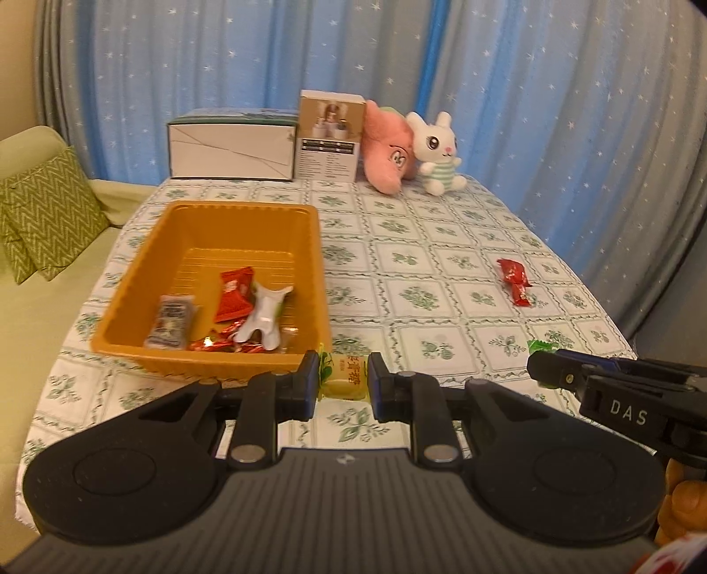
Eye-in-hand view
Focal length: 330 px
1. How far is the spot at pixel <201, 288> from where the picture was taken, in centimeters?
38.5 cm.
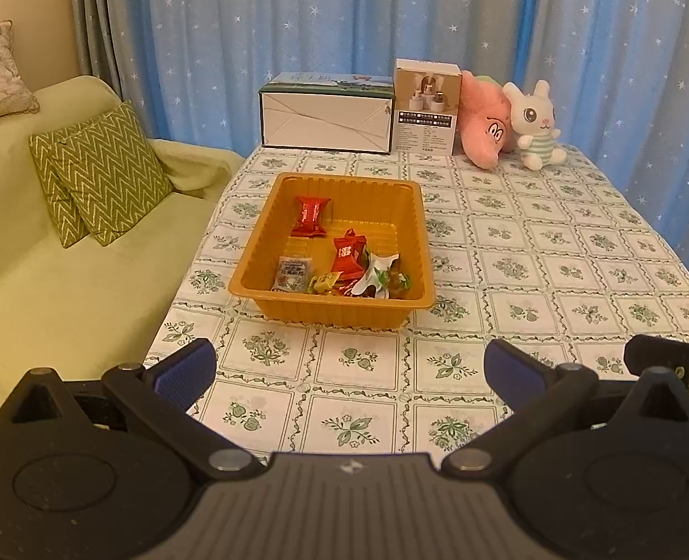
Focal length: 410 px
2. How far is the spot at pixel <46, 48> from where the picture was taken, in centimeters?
105.8 cm.
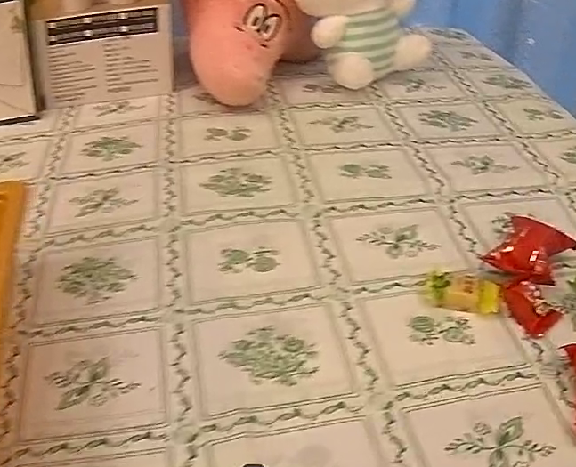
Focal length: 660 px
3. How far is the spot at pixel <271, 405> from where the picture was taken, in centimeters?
33.2 cm.
